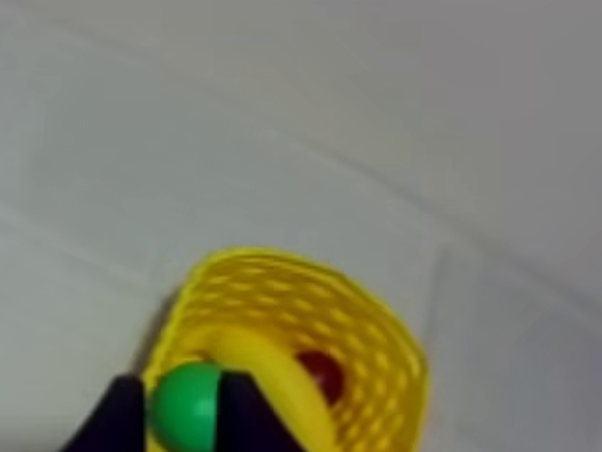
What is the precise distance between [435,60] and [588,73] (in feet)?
0.413

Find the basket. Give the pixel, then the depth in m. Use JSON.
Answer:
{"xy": [375, 348], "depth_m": 0.464}

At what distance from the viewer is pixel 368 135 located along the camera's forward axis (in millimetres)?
593

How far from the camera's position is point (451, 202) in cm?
62.6

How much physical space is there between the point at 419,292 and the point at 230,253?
0.242 metres

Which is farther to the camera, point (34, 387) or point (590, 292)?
point (590, 292)

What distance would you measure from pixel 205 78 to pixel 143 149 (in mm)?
92

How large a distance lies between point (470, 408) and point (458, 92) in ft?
0.865

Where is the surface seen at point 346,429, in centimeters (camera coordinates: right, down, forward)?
(3.4, 14.4, 47.2)

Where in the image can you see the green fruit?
(188, 412)

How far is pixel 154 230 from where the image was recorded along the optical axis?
0.511 m

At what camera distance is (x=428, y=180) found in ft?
2.014

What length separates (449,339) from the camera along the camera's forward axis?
583 mm

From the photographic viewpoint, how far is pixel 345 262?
0.572m

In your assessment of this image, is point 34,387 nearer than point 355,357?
Yes

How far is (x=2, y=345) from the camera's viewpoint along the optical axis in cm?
42.3

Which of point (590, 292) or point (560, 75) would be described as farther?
point (590, 292)

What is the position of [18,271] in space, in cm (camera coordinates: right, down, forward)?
(-19.6, 3.1, 45.1)

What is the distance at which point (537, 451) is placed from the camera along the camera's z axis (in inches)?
22.57
